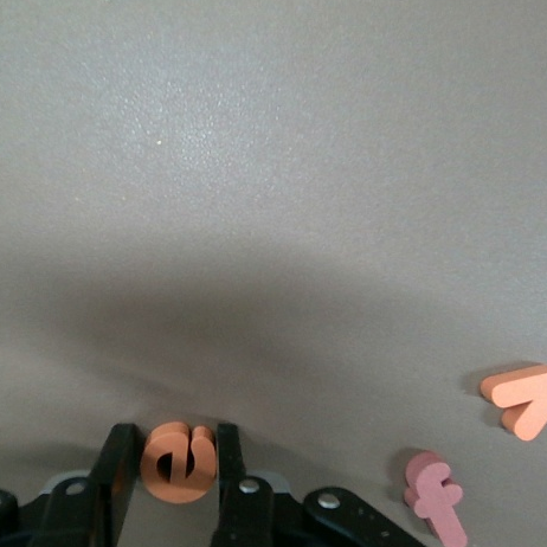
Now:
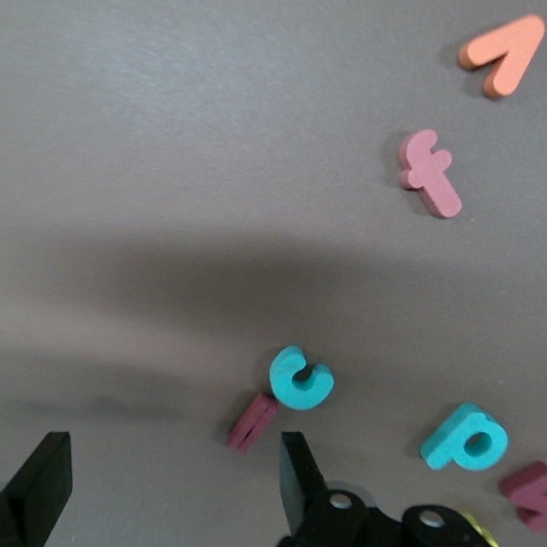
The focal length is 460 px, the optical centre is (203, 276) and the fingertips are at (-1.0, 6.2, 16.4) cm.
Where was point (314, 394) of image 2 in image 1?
out of view
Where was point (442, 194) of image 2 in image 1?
[448, 529]
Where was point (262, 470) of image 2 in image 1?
out of view
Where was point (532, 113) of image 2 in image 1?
out of view
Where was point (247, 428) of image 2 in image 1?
out of view
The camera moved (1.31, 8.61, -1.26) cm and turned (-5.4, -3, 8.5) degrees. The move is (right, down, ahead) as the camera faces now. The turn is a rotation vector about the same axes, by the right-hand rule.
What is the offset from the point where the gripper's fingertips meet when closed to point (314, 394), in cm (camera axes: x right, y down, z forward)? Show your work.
Same point in image 1: out of view, so can't triangulate
Estimated depth ≈ 18.6 cm
Right of the camera = (x - centre x) × depth / focal length = (314 - 203) × 18.6 / 460 = 4.5 cm
Down from the camera = (y - centre y) × depth / focal length = (394 - 276) × 18.6 / 460 = 4.8 cm
From the fingertips = (right, down, depth) - fingertips = (4.5, 4.8, 18.6) - (-1.0, 6.2, 16.4) = (5.5, -1.4, 2.2) cm
Would the fingertips close on that exact spot? no
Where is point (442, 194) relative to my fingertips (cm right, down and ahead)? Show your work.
Same point in image 1: (448, 529)
Lens distortion: small
Without the rotation = (448, 529) rotated by (5.4, 3, -8.5) degrees = (500, 443)
Disparity in y = 443 - 194 = 249 px
Pixels from centre = 443 - 276 = 167 px
Depth = (focal length × move down - pixels from centre × move ahead) / disparity = (460 × 8.61 - 167 × (-1.26)) / 249 = (3960.6 - (-210.42)) / 249 = 4171.02 / 249 = 16.8 cm
Right of the camera = (x - centre x) × depth / focal length = (442 - 203) × 16.8 / 460 = 8.7 cm
Down from the camera = (y - centre y) × depth / focal length = (194 - 276) × 16.8 / 460 = -3.0 cm
From the fingertips = (right, down, depth) - fingertips = (8.7, -3.0, 16.8) - (-1.0, 6.2, 16.4) = (9.7, -9.2, 0.4) cm
Would the fingertips close on that exact spot? no
